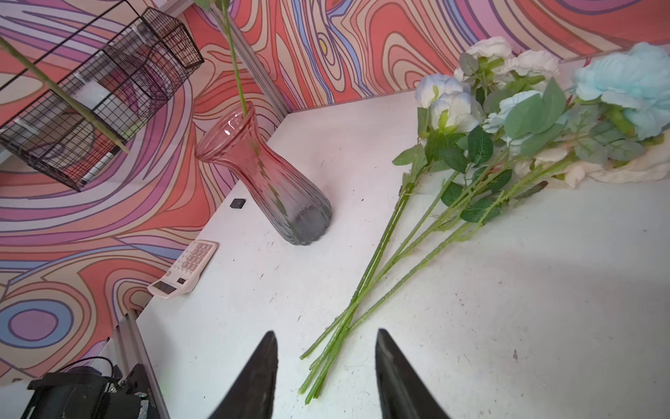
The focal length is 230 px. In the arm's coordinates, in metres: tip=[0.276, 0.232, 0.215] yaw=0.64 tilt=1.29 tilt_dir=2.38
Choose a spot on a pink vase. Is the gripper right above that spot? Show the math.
Pink vase: pixel (291, 201)
Where the gripper would land: (423, 404)
Error right in the picture: about -0.107 m
Error up in the picture: about 0.227 m
Picture right, in the arm's axes = (cos(yaw), sin(yaw)) = (cos(0.64), sin(0.64)) = (0.802, 0.597)
Picture up, in the arm's axes = (-sin(yaw), cos(yaw)) = (-0.597, 0.802)
Move = error right * picture right + error up * picture up = -0.107 * (0.802, 0.597) + 0.227 * (-0.597, 0.802) = (-0.221, 0.118) m
Goal = tip + move = (0.276, 0.232) + (-0.221, 0.118) = (0.055, 0.350) m
Length of the move = sqrt((-0.221)^2 + 0.118^2) = 0.251 m
Lined up (within 0.02 m)? 0.251 >= 0.02, so no
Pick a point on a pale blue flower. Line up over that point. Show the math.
Pale blue flower: pixel (436, 85)
Where the gripper would land: (423, 404)
Error right in the picture: about 0.143 m
Error up in the picture: about 0.343 m
Picture right, in the arm's axes = (cos(yaw), sin(yaw)) = (cos(0.64), sin(0.64)) = (0.802, 0.597)
Picture up, in the arm's axes = (-sin(yaw), cos(yaw)) = (-0.597, 0.802)
Move = error right * picture right + error up * picture up = 0.143 * (0.802, 0.597) + 0.343 * (-0.597, 0.802) = (-0.090, 0.360) m
Goal = tip + move = (0.276, 0.232) + (-0.090, 0.360) = (0.186, 0.592) m
Length of the move = sqrt((-0.090)^2 + 0.360^2) = 0.371 m
Lined up already (within 0.02 m)? 0.371 >= 0.02, so no
